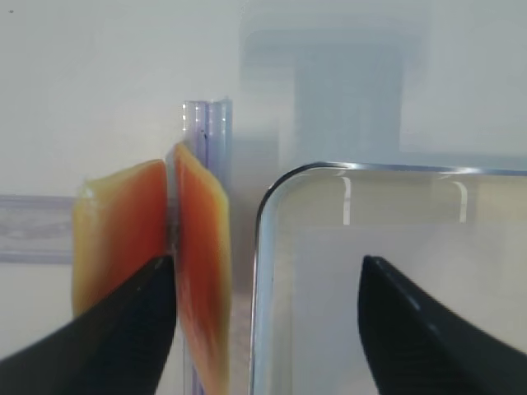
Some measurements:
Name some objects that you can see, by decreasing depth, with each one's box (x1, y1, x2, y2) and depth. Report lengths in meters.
metal rimmed tray: [249, 163, 527, 395], 0.210 m
clear plastic strip: [0, 195, 74, 264], 0.205 m
clear plastic strip: [183, 98, 232, 395], 0.195 m
orange melon slice: [72, 160, 167, 316], 0.121 m

